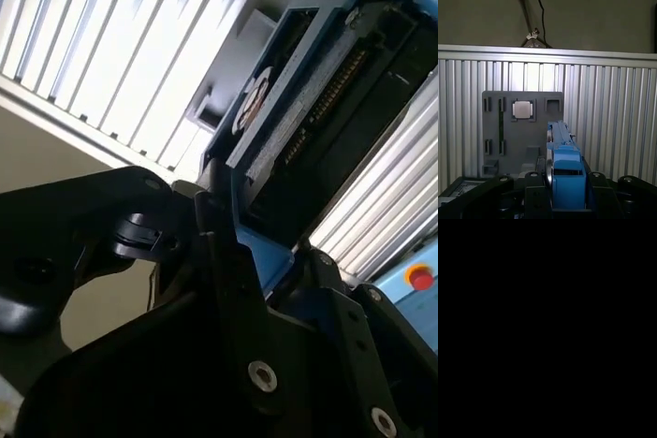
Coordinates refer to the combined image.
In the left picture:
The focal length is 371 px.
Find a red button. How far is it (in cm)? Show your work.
Position in the image: (419, 280)
Endpoints: (414, 269), (427, 288)
Apparent span = √((427 − 414)² + (288 − 269)²) = 23 px
True span ≈ 3.0 cm
Distance = focal length × true span / apparent span = 371 × 3.0 / 23 = 48.4 cm
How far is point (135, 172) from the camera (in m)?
0.109
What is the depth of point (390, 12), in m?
0.111
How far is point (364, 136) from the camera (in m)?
0.121
